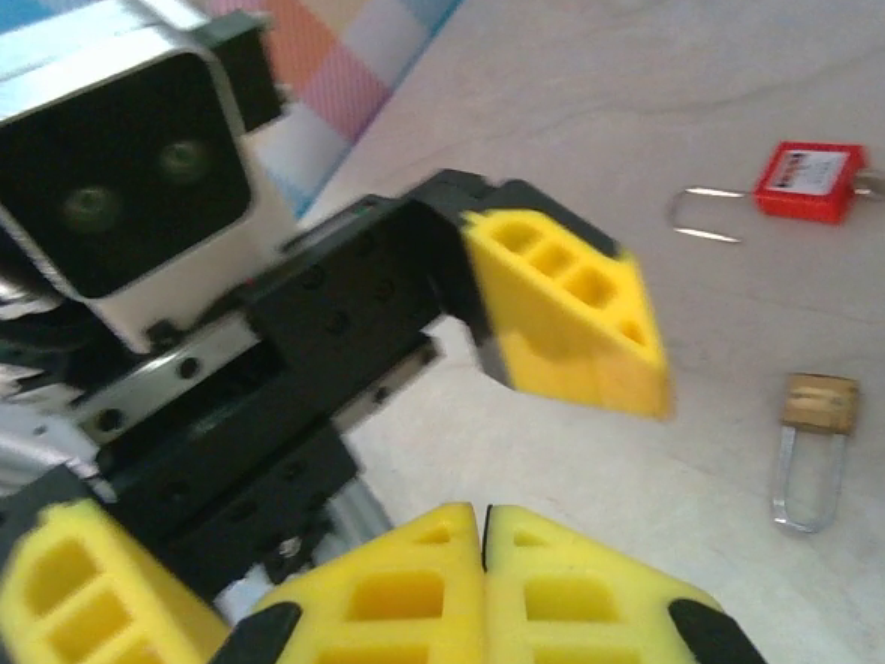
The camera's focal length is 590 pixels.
1. If a printed copy of the photo were rotated by 180 degrees twice, where would the red square padlock at pixel column 806, row 182 be, right or left?
right
2. Gust hitting the small brass padlock at pixel column 819, row 403 on its centre-facing side: would it move left or right in the photo?
right
